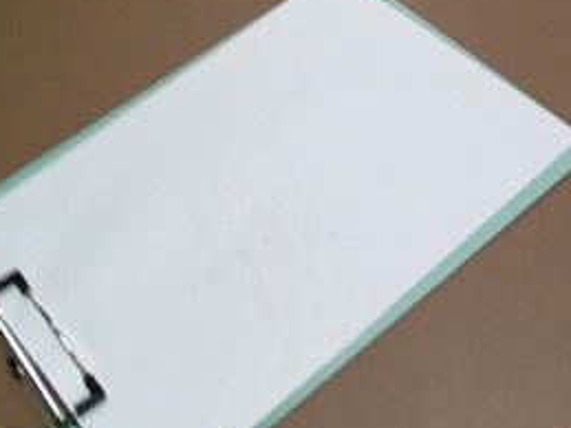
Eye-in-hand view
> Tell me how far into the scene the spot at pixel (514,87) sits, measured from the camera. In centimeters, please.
about 49.3 centimeters
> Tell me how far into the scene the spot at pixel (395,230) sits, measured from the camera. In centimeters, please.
about 45.2 centimeters
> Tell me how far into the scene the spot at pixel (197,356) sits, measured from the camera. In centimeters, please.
about 43.2 centimeters
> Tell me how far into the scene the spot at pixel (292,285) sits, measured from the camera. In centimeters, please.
about 44.5 centimeters
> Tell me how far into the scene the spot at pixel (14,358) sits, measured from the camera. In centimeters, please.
about 44.5 centimeters
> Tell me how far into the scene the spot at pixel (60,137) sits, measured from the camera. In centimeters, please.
about 53.0 centimeters
